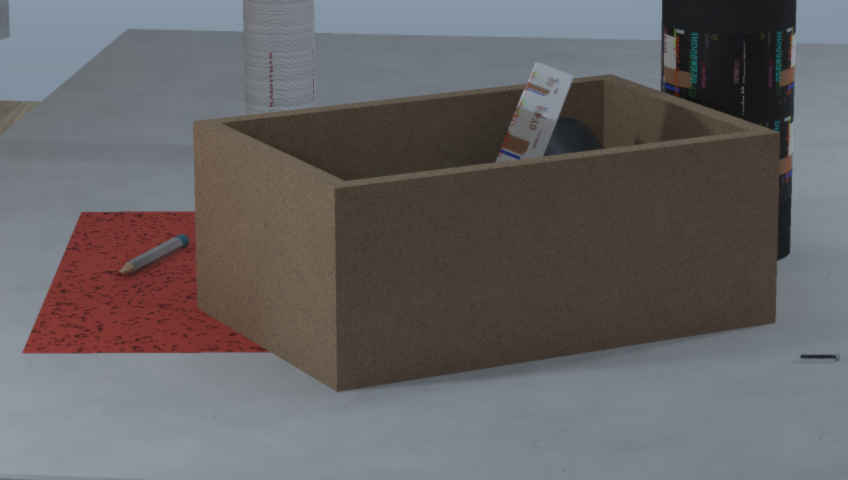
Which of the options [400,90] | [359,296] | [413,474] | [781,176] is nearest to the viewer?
[413,474]

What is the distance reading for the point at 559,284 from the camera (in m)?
1.876

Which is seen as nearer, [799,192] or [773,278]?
[773,278]

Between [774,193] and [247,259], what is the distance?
1.058 feet

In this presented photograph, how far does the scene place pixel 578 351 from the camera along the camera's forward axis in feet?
6.209

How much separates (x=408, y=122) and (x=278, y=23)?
1.165ft

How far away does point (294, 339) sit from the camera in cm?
186.6

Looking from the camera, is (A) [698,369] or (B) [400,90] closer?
(A) [698,369]

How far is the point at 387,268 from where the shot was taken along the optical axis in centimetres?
181.9

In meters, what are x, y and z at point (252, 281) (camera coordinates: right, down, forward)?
(-0.103, 0.025, 1.911)

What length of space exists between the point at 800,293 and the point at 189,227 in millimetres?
437

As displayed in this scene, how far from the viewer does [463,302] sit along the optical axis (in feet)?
6.062

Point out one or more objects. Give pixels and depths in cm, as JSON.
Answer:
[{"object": "pencil", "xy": [154, 255], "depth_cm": 209.2}]

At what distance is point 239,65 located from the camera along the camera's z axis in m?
2.736

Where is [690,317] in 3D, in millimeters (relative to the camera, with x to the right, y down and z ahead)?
(161, 47, 1925)

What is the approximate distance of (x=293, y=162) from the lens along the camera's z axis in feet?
6.082

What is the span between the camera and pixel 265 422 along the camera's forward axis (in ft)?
5.801

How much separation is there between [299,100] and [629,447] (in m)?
0.712
